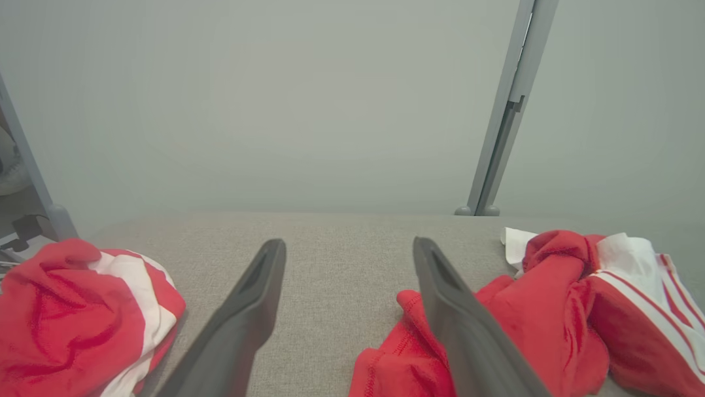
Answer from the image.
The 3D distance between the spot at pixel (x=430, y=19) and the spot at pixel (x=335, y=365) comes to 60.7 cm.
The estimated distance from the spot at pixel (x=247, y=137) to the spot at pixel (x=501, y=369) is 68.5 cm.
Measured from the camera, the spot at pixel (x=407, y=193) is 76.5 cm away.
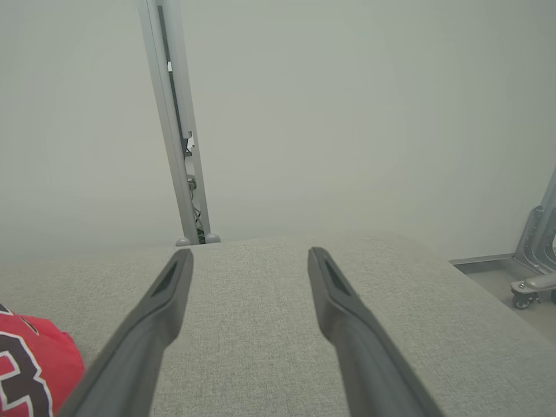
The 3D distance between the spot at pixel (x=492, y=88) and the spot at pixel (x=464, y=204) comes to 28.8 cm.
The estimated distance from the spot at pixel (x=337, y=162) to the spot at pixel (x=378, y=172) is 11.1 cm.
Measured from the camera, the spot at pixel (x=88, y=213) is 64.7 cm away.
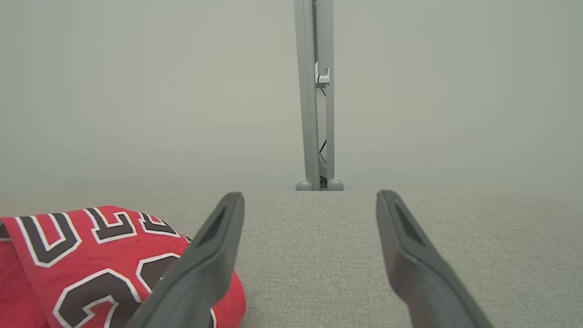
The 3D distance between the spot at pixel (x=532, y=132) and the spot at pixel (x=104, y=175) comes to 100.7 cm.
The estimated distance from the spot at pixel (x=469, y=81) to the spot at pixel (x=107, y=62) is 76.4 cm.
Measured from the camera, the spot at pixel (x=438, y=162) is 73.7 cm away.
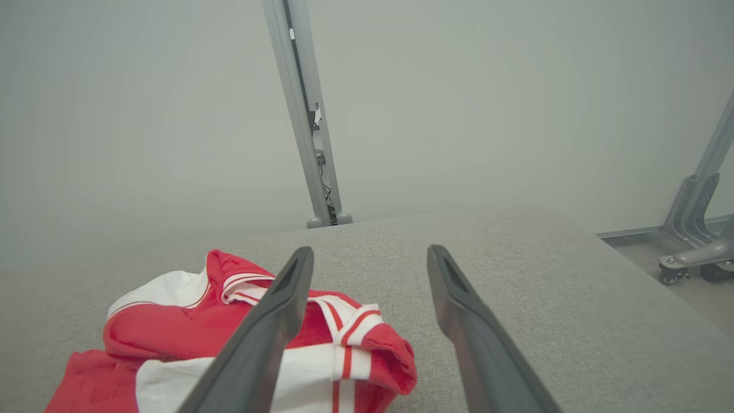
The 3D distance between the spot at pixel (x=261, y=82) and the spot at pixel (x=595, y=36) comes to 67.6 cm.
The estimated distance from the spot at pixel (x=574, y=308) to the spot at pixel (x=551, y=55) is 56.1 cm.
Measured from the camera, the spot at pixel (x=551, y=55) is 56.0 cm away.
